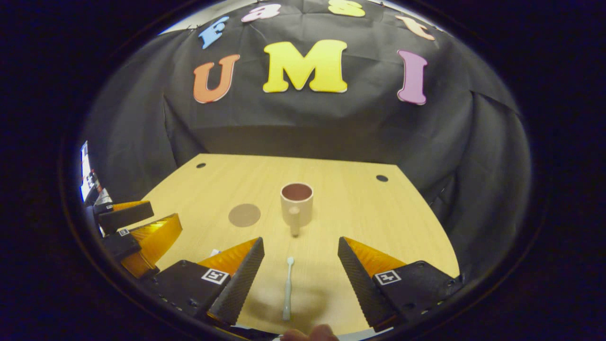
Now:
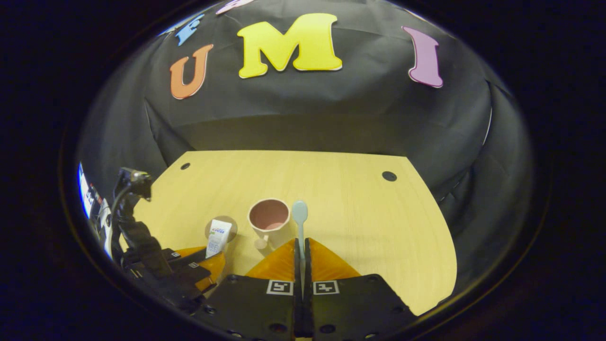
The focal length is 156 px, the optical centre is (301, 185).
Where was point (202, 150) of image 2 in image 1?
[216, 153]
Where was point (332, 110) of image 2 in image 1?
[337, 125]
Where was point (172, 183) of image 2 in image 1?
[188, 180]
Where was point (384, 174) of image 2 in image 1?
[380, 180]
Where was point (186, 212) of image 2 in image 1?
[207, 201]
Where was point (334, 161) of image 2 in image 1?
[337, 166]
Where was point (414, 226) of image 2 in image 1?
[405, 213]
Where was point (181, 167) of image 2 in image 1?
[196, 166]
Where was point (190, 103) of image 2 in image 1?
[212, 108]
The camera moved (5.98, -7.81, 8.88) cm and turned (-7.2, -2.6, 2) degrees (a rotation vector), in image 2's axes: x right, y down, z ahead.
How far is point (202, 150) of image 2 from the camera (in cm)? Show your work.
Same point in image 1: (216, 153)
Lens distortion: too large to triangulate
Estimated depth ≈ 65.6 cm
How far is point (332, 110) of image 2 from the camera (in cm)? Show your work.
Same point in image 1: (337, 125)
Lens distortion: too large to triangulate
Estimated depth ≈ 43.4 cm
